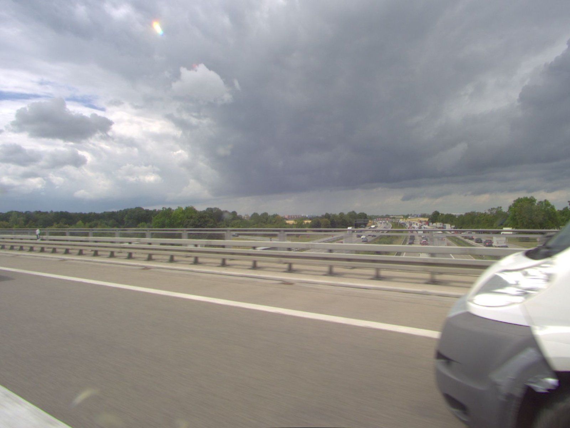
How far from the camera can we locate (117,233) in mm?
17163

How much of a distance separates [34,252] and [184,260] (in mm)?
10115

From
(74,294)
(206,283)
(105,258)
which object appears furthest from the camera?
(105,258)

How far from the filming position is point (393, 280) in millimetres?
8248

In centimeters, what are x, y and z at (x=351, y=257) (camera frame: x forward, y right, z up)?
(858, 166, -104)

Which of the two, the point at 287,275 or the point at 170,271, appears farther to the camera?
the point at 170,271

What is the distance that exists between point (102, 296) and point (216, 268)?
401 centimetres

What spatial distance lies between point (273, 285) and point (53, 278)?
6.27m

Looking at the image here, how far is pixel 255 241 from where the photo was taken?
10.7 meters

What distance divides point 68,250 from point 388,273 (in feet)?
52.3

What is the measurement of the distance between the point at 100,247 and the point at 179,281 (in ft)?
26.5

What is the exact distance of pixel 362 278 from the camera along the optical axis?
28.4 ft

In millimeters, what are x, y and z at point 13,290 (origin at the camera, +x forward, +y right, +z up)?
(8328, -6122, -1669)

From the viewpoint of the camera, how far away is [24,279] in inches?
390

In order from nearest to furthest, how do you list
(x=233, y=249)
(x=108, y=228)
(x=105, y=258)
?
(x=233, y=249) < (x=105, y=258) < (x=108, y=228)

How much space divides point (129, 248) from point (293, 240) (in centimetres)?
713

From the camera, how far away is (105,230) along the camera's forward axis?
58.3 feet

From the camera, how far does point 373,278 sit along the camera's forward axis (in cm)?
862

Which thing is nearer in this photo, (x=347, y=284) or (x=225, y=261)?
(x=347, y=284)

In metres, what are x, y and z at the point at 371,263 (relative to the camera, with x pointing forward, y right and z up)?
(8.33, 2.10, -1.15)

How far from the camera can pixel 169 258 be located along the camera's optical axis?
1384cm

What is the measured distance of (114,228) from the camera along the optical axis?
17.4 meters
